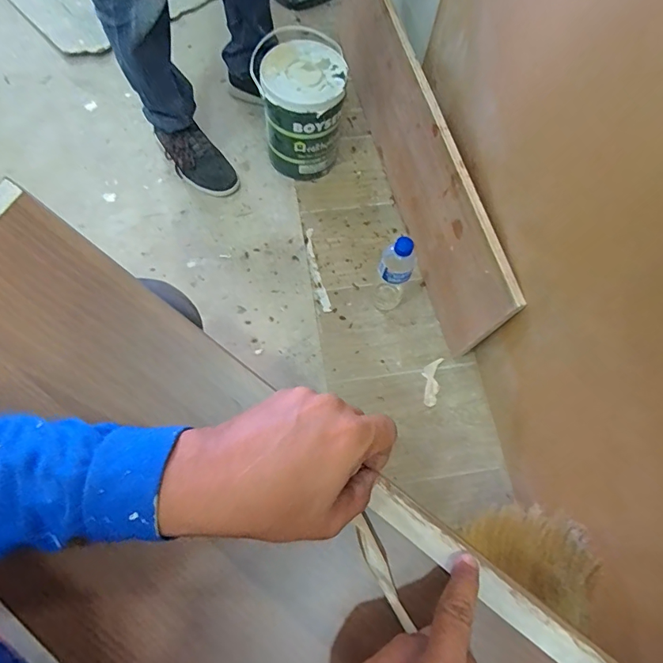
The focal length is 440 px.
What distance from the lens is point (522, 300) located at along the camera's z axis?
2.220 feet

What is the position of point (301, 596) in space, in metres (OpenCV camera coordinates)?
(-0.021, 0.191, 0.317)

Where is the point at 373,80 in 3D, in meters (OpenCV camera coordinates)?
(0.095, -0.577, 1.013)

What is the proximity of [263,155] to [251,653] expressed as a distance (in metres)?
0.99

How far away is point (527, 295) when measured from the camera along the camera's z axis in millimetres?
664

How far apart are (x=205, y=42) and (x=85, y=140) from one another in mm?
403

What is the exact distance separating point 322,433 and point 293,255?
741 millimetres

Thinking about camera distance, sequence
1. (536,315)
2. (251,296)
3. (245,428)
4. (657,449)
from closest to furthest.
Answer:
(245,428) → (657,449) → (536,315) → (251,296)

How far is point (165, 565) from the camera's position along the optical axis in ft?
1.06

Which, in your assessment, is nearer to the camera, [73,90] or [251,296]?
[251,296]

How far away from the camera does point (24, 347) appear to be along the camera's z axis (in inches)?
14.43

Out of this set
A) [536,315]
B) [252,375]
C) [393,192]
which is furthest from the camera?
[393,192]

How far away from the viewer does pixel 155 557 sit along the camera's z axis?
0.32 m

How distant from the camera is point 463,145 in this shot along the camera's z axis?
0.79 metres

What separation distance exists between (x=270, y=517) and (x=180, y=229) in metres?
0.86

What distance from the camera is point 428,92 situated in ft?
2.73

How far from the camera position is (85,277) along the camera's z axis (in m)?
0.38

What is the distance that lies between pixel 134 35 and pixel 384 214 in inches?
22.33

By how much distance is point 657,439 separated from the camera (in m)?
0.46

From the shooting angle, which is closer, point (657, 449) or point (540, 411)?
point (657, 449)

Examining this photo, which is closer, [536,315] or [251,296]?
[536,315]

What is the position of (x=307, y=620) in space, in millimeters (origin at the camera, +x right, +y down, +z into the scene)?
(-17, 205, 313)

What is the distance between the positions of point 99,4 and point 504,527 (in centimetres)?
103.9
